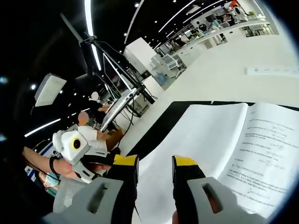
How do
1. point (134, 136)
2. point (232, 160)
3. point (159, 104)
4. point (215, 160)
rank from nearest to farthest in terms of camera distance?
point (232, 160) < point (215, 160) < point (134, 136) < point (159, 104)

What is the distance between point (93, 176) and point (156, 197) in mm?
136

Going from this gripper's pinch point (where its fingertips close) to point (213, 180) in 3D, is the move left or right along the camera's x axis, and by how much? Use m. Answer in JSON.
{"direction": "right", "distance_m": 0.042}

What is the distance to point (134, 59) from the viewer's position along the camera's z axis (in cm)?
393.3

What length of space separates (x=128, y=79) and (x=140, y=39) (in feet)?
15.838

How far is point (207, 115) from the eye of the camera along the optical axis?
220mm

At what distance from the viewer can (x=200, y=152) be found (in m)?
0.162

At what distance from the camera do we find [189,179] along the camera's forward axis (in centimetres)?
6.2

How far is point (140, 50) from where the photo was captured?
12.476 feet

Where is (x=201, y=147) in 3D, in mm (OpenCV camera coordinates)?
(93, 65, 170)

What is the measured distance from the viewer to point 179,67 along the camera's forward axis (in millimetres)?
2922

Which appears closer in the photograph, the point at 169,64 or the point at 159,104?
the point at 159,104

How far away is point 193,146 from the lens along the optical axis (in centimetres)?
18.5

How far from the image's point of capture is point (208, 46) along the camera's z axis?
6.433 ft

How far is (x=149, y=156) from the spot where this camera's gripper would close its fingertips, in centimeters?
14.6

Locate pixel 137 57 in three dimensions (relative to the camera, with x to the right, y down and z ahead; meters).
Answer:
(-0.695, -2.491, 3.773)

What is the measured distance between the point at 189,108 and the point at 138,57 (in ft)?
14.227

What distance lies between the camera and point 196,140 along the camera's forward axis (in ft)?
0.636

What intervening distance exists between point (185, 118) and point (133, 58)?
14.971ft

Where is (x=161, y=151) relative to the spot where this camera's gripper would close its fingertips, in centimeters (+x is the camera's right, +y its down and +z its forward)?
(1.7, 3.7, 12.0)

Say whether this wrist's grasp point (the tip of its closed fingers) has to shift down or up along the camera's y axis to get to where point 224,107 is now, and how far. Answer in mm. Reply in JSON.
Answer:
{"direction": "up", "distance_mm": 77}

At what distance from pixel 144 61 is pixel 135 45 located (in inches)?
40.00

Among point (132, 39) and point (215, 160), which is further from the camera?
point (132, 39)

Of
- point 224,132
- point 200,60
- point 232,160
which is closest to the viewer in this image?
point 232,160

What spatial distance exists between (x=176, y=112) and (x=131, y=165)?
0.919 feet

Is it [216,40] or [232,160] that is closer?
[232,160]

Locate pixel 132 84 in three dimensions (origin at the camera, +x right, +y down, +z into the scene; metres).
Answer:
(-0.103, -0.143, 0.453)
